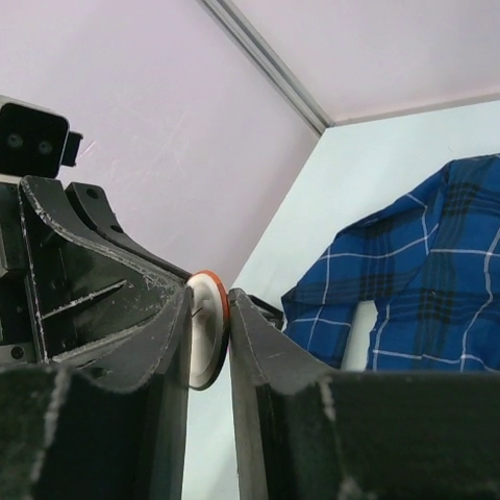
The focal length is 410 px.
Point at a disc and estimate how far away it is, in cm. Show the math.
Location: (208, 328)
Edge pixels: (207, 271), (209, 385)
Size in the image = sqrt((209 - 207)^2 + (385 - 271)^2) = 114 px
Actual size: about 4.0 cm
Depth = focal length * actual size / size in the image = 410 * 4.0 / 114 = 14.4 cm
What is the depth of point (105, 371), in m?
0.076
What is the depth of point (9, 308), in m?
0.191
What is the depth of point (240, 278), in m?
0.706
